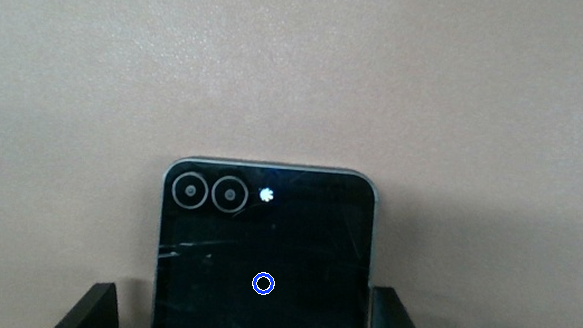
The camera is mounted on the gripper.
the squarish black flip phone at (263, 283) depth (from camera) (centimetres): 14
